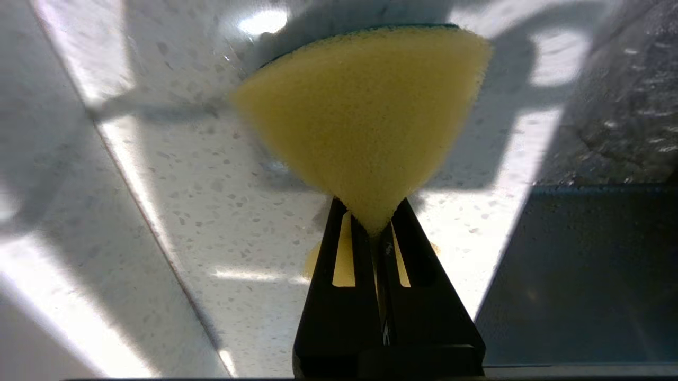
Question: Looking at this photo, what's the depth of point x=578, y=244?
Answer: 34.2 cm.

Question: ok so point x=553, y=213 and point x=608, y=273, which one is further away from the camera in this shot
Answer: Point x=553, y=213.

Question: how far point x=553, y=213 from point x=607, y=325
Answer: 12.7 cm.

Question: Find the depth of point x=581, y=329.
Answer: 28.1 cm.

Question: Estimate how far point x=578, y=244 lies from point x=608, y=273 in the physical scene.
Answer: 3.6 cm.

Question: Please report the distance between the lens and point x=607, y=325.
Answer: 28.4 cm.

